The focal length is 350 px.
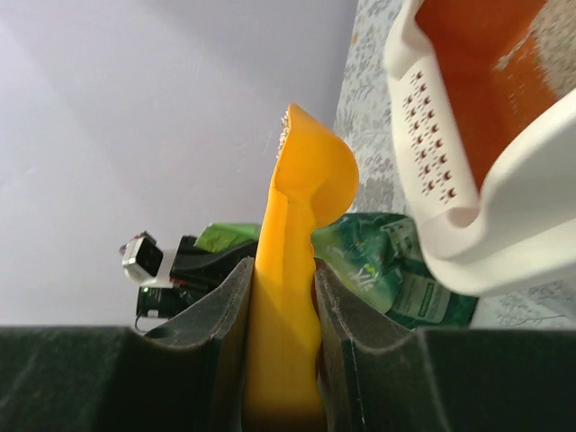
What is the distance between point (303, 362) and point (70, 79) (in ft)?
2.86

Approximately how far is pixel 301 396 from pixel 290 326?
2.0 cm

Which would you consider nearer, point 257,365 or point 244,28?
point 257,365

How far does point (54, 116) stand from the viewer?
2.499 feet

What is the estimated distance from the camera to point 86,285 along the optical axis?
881 mm

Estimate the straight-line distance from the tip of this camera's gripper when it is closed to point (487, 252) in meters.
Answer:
0.14

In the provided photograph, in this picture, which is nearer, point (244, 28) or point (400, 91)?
point (400, 91)

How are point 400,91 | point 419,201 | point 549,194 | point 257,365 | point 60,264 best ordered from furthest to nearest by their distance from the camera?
1. point 60,264
2. point 400,91
3. point 419,201
4. point 549,194
5. point 257,365

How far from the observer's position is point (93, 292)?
88.9 centimetres

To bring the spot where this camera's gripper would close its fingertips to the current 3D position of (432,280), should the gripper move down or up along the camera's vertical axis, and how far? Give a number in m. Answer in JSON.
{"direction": "down", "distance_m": 0.043}

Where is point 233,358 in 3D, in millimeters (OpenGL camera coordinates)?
(-13, -32, -82)

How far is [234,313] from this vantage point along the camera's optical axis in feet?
0.28

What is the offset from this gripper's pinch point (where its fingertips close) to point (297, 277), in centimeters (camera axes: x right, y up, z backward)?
(0.4, -0.1, 2.8)

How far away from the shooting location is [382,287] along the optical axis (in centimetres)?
36.1

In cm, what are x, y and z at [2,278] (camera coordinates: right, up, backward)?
(-68.4, -14.0, -83.5)

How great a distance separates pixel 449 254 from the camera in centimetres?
23.5

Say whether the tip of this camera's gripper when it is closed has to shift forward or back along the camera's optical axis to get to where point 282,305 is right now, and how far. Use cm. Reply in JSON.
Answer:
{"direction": "back", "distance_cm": 3.9}

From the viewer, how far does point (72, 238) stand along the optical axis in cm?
84.2

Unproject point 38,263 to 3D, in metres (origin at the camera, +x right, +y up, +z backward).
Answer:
(-0.602, -0.104, -0.842)

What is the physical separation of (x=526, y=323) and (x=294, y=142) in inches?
10.98

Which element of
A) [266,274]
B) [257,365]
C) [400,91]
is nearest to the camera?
[257,365]

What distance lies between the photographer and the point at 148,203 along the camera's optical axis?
0.86 metres

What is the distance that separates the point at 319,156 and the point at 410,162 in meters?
0.17

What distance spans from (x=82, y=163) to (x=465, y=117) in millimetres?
791

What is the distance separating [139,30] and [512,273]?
833 mm

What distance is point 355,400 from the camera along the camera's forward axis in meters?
0.06

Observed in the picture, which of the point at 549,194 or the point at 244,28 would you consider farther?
the point at 244,28
